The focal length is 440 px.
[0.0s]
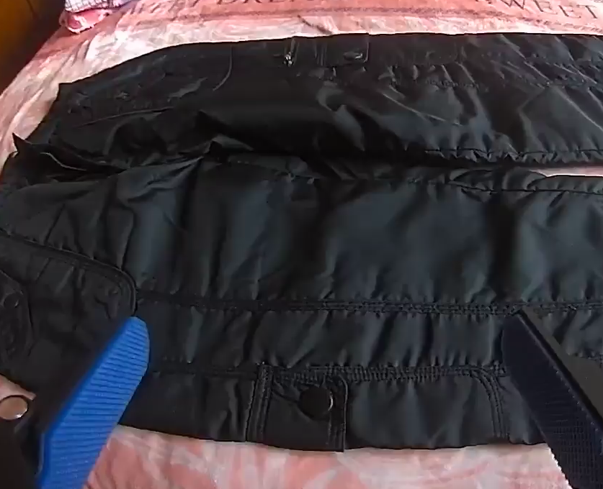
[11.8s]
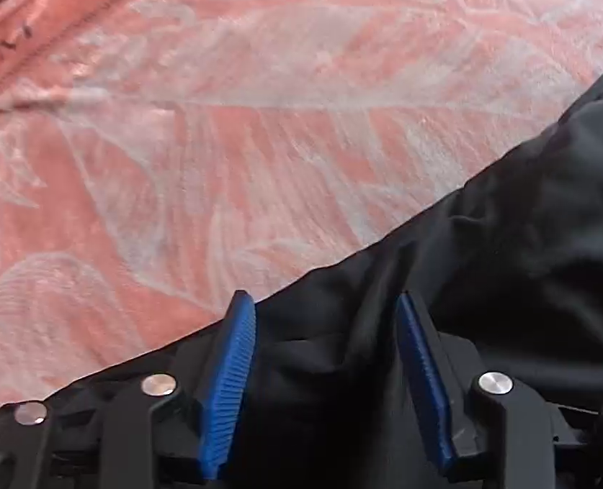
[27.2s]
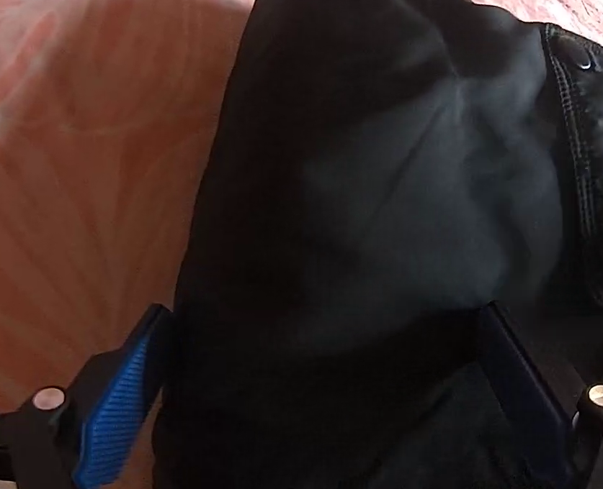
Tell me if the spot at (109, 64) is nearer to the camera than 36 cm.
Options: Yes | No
Yes
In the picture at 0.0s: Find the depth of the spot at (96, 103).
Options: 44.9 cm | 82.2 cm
44.9 cm
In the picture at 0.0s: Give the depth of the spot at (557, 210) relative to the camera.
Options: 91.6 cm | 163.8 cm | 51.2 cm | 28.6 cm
28.6 cm
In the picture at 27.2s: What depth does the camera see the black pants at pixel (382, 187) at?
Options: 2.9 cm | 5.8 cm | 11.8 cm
11.8 cm
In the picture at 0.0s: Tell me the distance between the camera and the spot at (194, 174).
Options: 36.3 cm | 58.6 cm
36.3 cm
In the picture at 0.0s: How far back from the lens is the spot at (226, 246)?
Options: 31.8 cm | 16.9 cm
31.8 cm
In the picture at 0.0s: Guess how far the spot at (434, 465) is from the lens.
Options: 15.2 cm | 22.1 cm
22.1 cm
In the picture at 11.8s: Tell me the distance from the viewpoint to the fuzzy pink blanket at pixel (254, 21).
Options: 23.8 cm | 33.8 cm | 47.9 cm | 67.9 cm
23.8 cm
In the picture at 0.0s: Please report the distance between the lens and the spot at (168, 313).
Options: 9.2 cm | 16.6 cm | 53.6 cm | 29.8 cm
29.8 cm
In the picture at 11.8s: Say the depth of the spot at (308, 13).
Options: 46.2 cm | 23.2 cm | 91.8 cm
23.2 cm
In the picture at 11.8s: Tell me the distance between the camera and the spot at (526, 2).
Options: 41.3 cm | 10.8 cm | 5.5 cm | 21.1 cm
21.1 cm
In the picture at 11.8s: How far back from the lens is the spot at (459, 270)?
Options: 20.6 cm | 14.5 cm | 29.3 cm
14.5 cm
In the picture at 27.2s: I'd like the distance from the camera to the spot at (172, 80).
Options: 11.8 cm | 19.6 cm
19.6 cm
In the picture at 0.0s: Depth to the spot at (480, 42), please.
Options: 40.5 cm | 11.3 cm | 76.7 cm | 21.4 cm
40.5 cm
